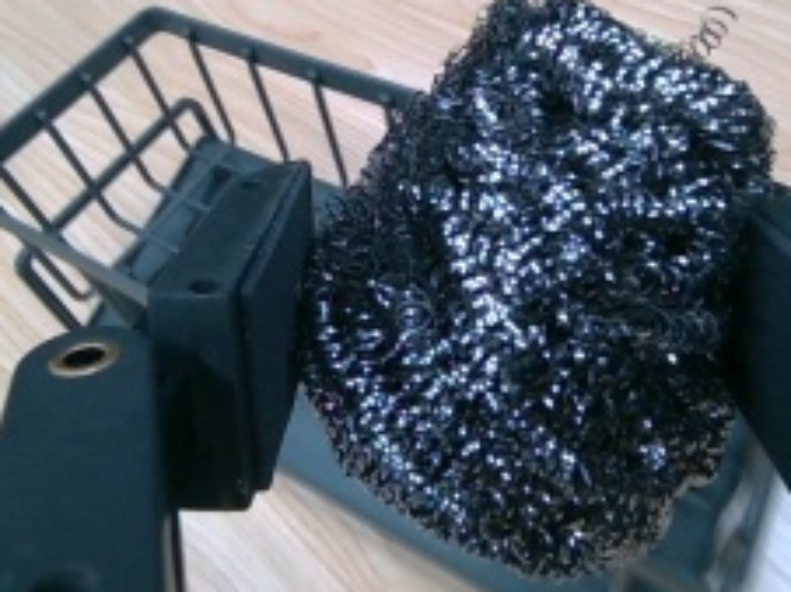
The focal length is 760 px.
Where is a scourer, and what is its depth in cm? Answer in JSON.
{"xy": [530, 239], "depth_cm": 8.0}
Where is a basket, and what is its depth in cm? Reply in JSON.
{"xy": [190, 103], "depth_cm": 29.5}
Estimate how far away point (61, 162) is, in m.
0.373
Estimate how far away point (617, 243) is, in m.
0.079
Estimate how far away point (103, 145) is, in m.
0.375
